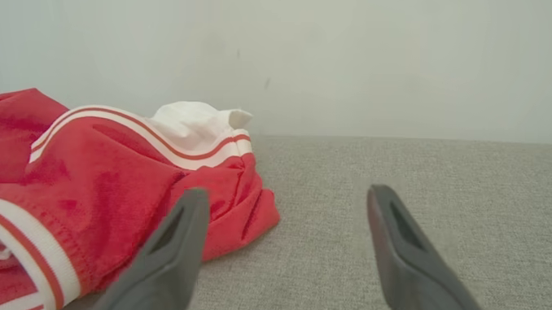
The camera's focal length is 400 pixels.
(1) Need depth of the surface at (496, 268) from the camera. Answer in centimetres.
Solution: 19.9 centimetres.
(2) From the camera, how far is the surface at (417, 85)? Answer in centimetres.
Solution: 48.3 centimetres.
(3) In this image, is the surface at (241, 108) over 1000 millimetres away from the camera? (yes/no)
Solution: No.
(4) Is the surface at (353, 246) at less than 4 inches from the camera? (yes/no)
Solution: No.
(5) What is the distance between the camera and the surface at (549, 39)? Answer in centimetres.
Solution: 41.9 centimetres.
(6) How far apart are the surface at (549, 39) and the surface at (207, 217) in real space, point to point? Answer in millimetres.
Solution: 472 millimetres.
